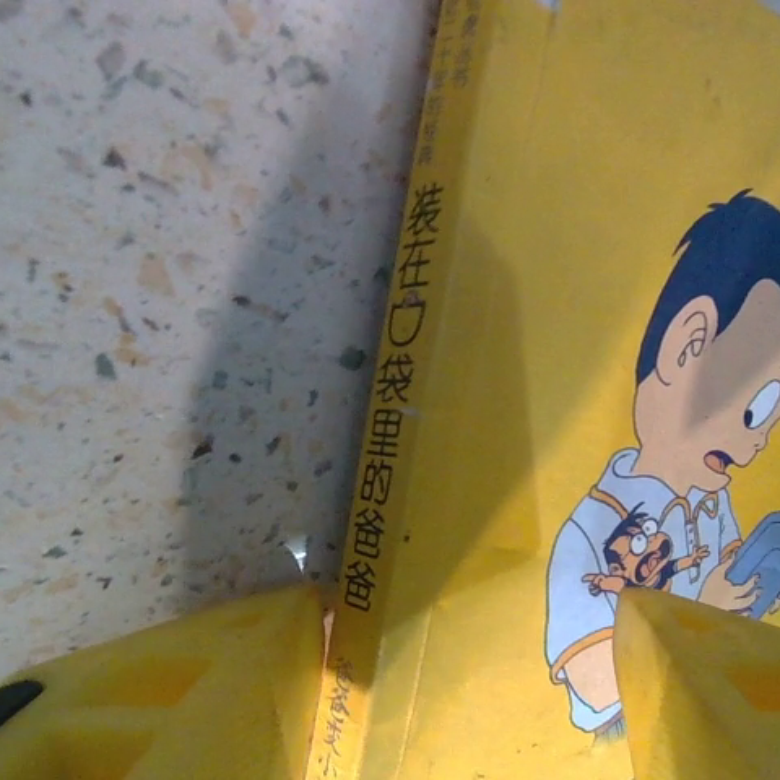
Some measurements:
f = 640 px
Input: To close the sideways distance to the cartoon boy at pixel (738, 340), should the arm shift left or right as seen by the wrist camera?
Output: right
Input: Suppose the image is cut down the middle and the two halves trade places. Would the book at pixel (680, 324) then sit in the right-hand half?
Output: no
